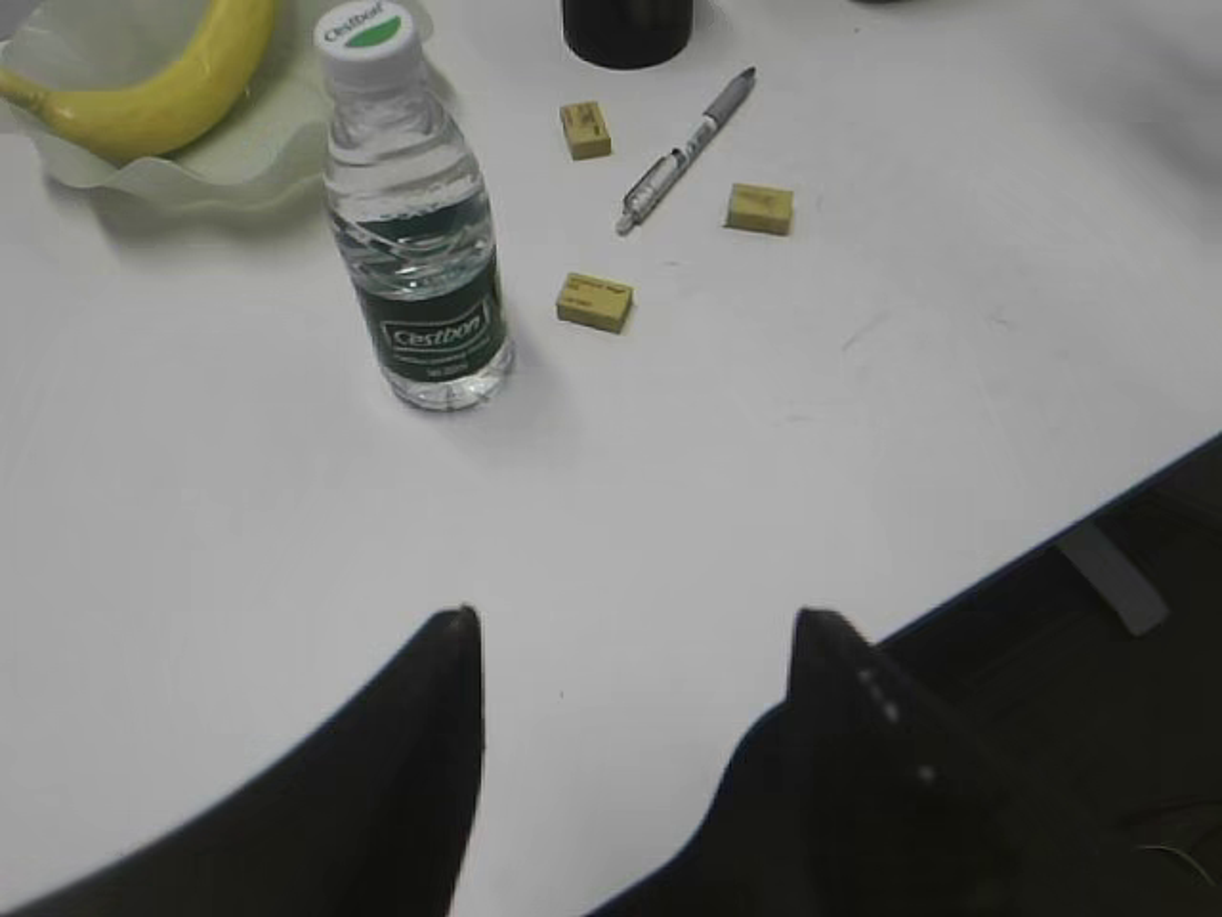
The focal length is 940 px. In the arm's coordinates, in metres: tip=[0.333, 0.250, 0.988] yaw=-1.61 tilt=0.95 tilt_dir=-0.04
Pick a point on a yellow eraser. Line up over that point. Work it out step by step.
Yellow eraser: at (592, 300)
Going straight down, the gripper lands at: (614, 909)
Offset right in the picture ≈ -0.012 m
Offset up in the picture ≈ 0.251 m
Picture right, in the arm's axes = (cos(yaw), sin(yaw)) = (cos(-1.61), sin(-1.61)) = (-0.039, -0.999)
Picture up, in the arm's axes = (-sin(yaw), cos(yaw)) = (0.999, -0.039)
Move = offset right × picture right + offset up × picture up = -0.012 × (-0.039, -0.999) + 0.251 × (0.999, -0.039) = (0.251, 0.002) m
Goal = tip + move = (0.333, 0.250) + (0.251, 0.002) = (0.584, 0.252) m
Length of the move = √(0.251² + 0.002²) = 0.251 m
Lined up already (within 0.02 m)? 0.251 ≥ 0.02, so no
